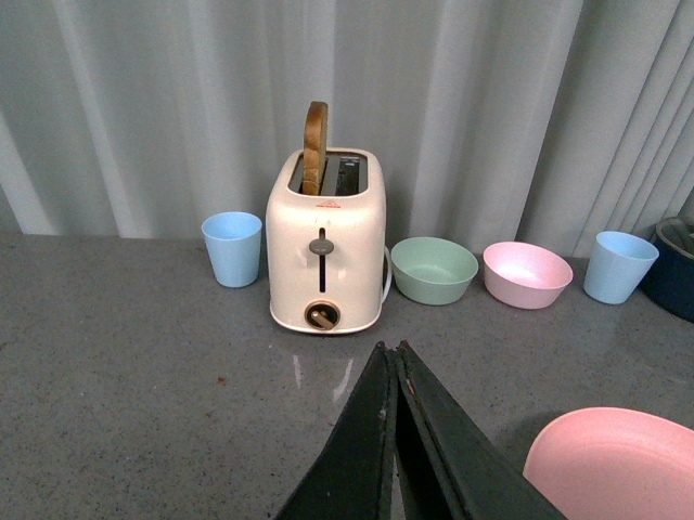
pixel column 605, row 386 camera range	471 mm
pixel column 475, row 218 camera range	674 mm
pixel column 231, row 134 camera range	597 mm
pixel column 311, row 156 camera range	468 mm
